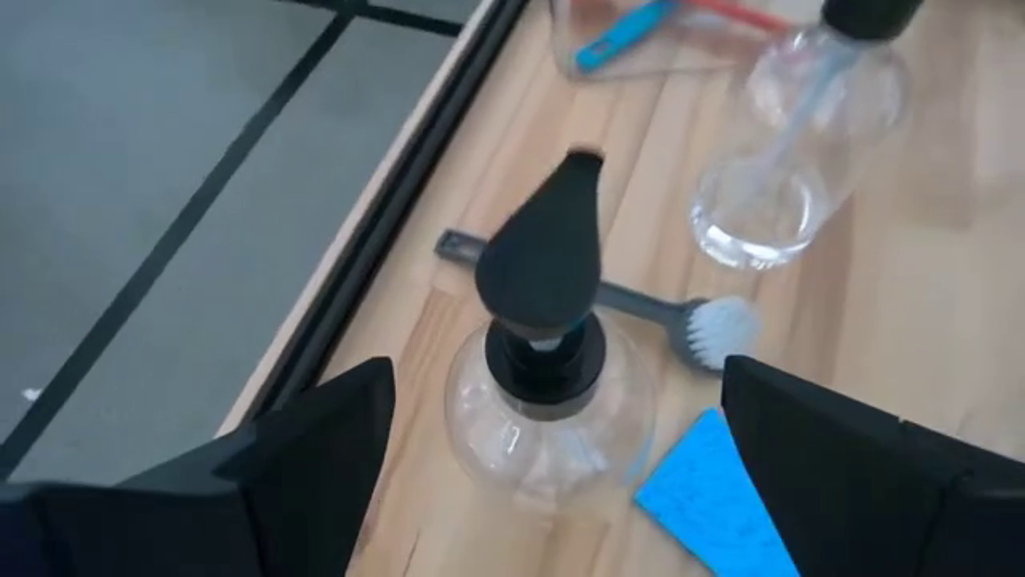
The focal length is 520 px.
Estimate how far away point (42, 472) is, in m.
1.153
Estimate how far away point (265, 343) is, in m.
1.255
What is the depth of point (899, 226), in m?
0.322
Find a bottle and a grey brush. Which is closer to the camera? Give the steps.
Bottle: pixel (820, 95), depth ≈ 21.3 cm
Grey brush: pixel (710, 327), depth ≈ 26.7 cm
Compare the depths: 21.3 < 26.7
Answer: bottle
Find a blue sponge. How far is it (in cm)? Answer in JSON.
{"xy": [699, 497], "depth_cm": 25.0}
